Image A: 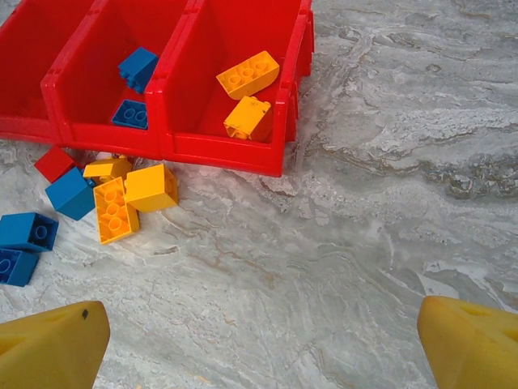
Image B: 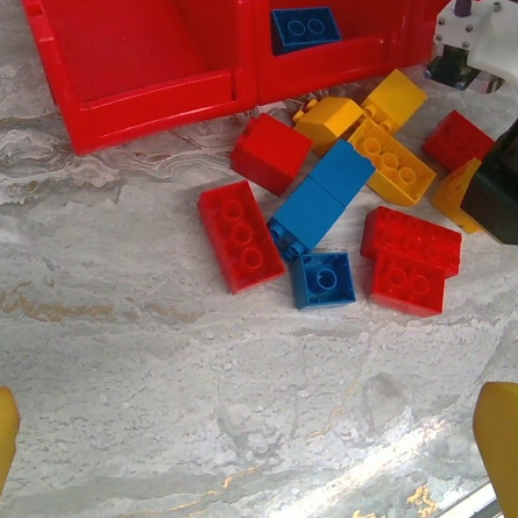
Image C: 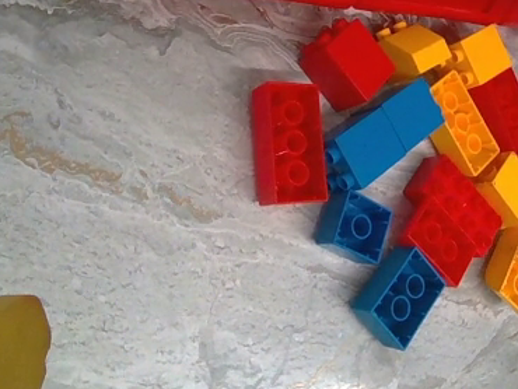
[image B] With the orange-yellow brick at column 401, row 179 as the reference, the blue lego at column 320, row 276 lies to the left in the picture.
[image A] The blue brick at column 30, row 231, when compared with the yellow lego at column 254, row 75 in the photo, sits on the left.
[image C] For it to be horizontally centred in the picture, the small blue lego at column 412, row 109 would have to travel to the left.
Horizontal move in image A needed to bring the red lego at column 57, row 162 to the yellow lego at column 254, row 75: right.
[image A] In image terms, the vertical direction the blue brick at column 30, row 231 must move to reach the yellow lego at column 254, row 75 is up.
